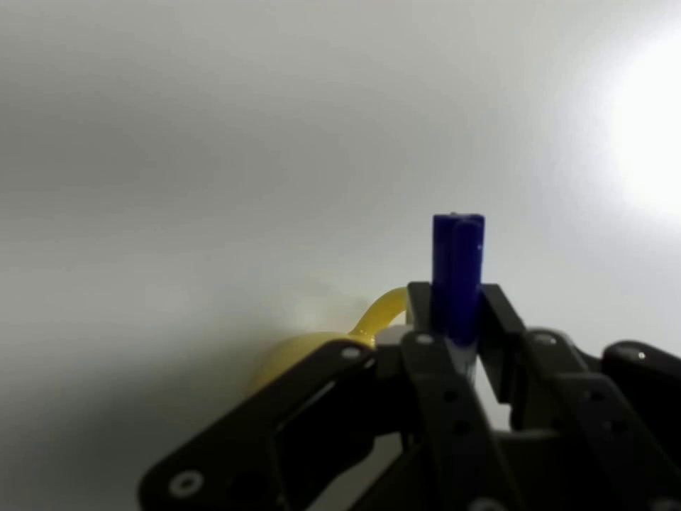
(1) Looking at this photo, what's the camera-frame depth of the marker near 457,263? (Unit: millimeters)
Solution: 147 mm.
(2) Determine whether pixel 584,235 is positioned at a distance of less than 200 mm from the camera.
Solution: No.
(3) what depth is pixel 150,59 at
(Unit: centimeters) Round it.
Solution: 25 cm.
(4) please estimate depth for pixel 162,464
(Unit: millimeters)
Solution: 88 mm.
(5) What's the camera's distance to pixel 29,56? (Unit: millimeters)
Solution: 229 mm.
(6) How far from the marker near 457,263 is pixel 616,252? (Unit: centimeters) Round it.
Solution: 31 cm.
